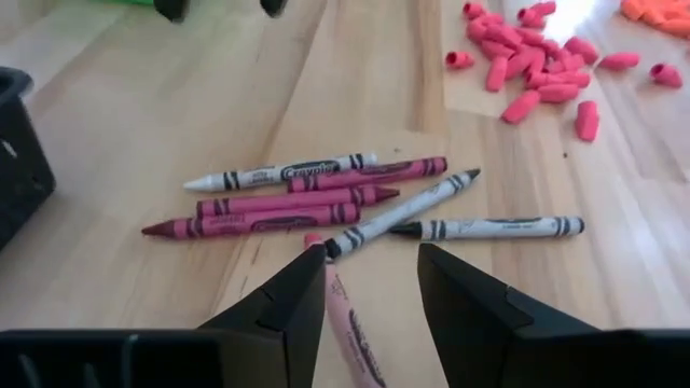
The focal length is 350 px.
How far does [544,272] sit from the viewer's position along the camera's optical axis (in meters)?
0.153

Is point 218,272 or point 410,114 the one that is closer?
point 218,272

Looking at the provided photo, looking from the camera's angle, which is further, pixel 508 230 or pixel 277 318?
pixel 508 230

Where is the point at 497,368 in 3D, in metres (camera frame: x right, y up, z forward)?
(0.029, -0.032, 0.064)

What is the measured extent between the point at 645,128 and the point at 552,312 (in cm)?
22.7

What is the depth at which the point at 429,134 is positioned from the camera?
0.200 metres

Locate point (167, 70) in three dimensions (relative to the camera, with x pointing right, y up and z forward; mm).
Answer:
(-108, 78, 215)

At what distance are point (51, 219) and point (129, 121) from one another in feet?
0.210

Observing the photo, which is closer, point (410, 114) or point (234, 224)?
point (234, 224)

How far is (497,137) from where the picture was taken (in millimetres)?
203

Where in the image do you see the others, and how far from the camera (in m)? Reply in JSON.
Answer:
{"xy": [313, 199], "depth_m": 0.157}

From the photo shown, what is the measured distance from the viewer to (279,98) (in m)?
0.207

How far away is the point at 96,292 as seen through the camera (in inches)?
5.18

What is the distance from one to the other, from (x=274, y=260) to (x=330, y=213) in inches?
1.22

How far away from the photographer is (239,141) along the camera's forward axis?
7.25 inches

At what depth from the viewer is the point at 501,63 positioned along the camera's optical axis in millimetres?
232

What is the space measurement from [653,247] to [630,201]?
0.090 ft

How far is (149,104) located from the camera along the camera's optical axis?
0.641ft
